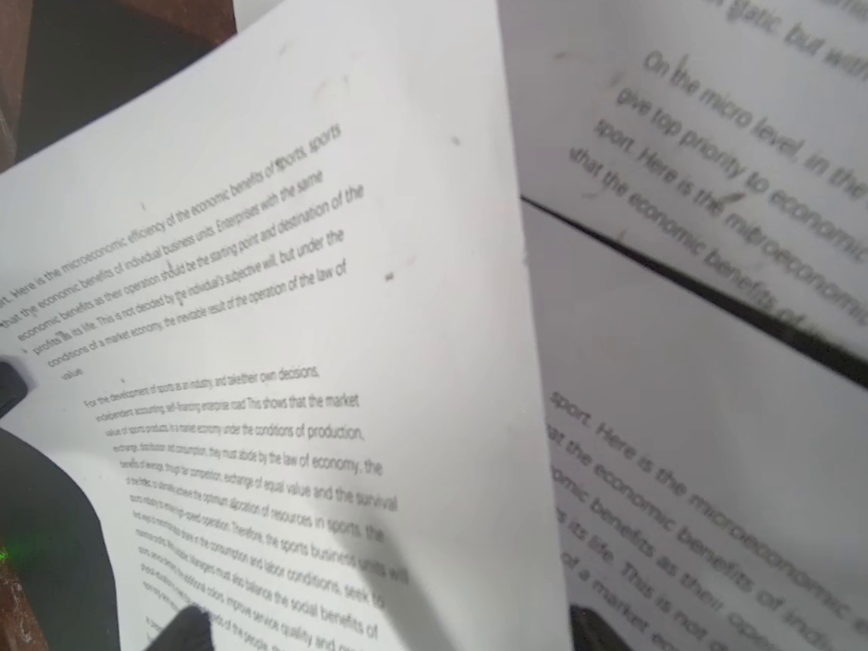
The approach depth from the fingertips to the sheet near (240, 276) is about 0.06 metres.
To grasp the sheet near (240, 276), the jaws have to slide left.
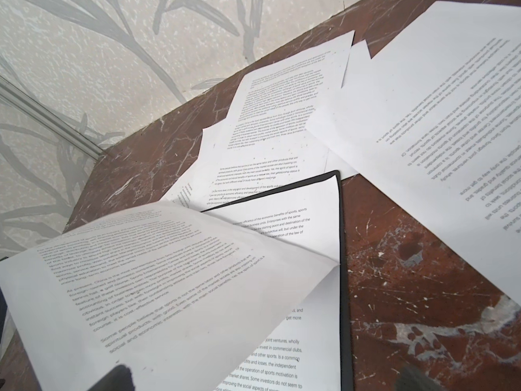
The approach depth from the fingertips to the sheet near (493, 118) is about 0.18 metres.
To grasp the sheet near (493, 118), the jaws have to slide right.
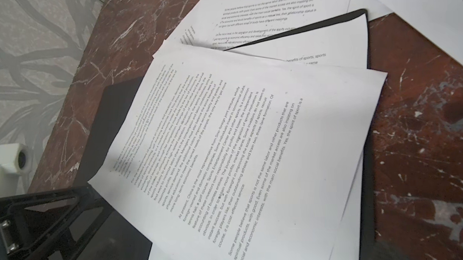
The approach depth from the fingertips to the sheet near (225, 114) is about 0.19 metres.
To grasp the sheet near (225, 114), the jaws have to slide left.
